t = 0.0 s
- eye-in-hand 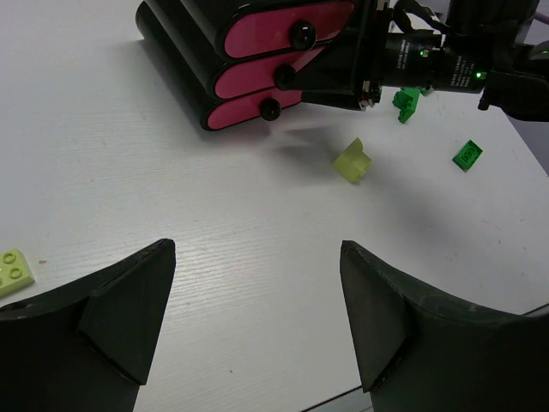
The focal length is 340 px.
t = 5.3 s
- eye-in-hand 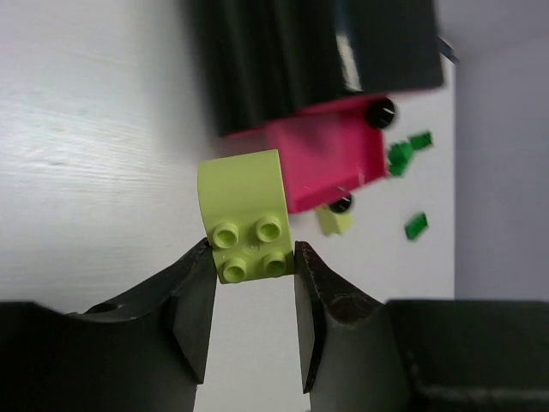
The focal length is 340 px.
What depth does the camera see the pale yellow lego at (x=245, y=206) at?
12.9 cm.
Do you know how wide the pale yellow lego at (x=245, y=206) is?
3.3 cm.
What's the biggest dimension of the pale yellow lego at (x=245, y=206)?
5.2 cm.
